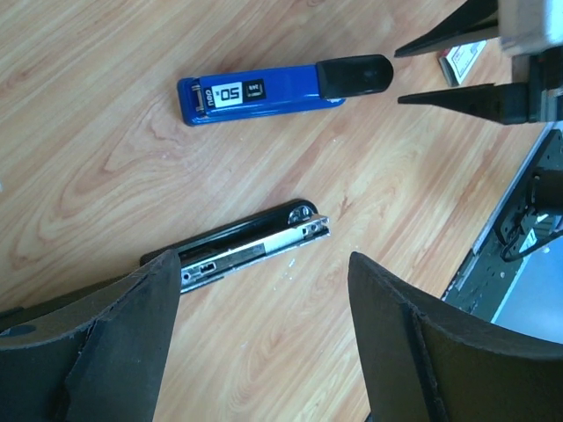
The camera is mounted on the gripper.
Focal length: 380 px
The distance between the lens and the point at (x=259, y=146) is 301 millimetres.
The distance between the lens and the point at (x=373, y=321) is 117 millimetres.
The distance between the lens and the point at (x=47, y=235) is 225 millimetres.
